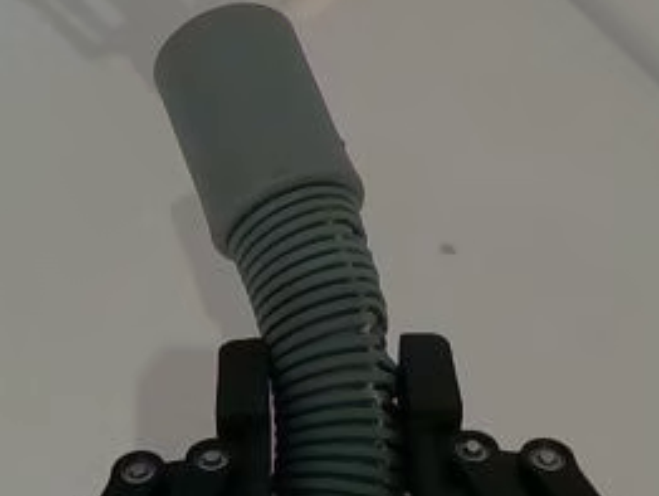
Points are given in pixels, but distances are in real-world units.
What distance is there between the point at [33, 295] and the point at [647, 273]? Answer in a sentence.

Between the point at [33, 295] and the point at [647, 273], the distance is 19.6cm.

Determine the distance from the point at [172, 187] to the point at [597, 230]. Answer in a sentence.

The segment joining the point at [172, 187] and the point at [597, 230] has a length of 14.3cm.

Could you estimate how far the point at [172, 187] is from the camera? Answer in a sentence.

The distance between the lens and the point at [172, 187] is 30.4cm.

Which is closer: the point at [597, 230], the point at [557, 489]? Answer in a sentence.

Of the point at [597, 230] and the point at [557, 489], nearest the camera position is the point at [557, 489].

